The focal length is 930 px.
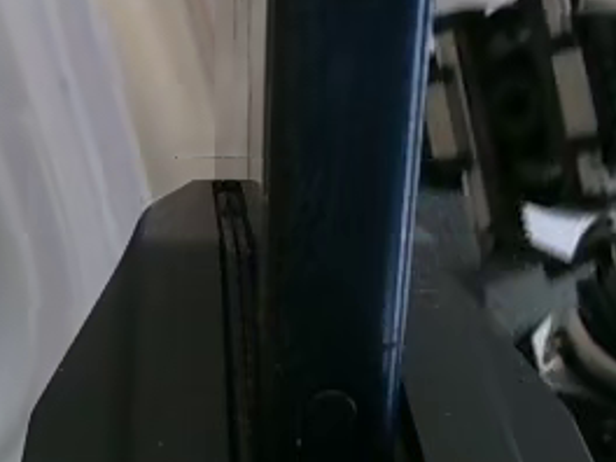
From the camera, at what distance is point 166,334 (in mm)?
70

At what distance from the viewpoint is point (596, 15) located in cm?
21.1

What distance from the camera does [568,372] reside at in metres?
0.413

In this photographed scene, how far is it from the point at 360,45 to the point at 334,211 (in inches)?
0.42

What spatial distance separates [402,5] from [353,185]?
1.2cm

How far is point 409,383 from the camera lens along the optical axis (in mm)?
70

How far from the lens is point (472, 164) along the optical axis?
0.238 meters

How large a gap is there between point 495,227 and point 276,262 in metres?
0.182

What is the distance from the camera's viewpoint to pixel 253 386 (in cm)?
6.6

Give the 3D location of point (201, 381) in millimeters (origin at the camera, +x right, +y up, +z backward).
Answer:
(-8, -11, -68)

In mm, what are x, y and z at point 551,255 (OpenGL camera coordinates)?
(58, -5, -236)

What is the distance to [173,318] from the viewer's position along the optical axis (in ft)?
0.233

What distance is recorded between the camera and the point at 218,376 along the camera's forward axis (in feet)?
0.223

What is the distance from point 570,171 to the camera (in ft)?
0.724

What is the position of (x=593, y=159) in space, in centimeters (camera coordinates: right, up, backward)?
(6.4, 1.7, -21.9)
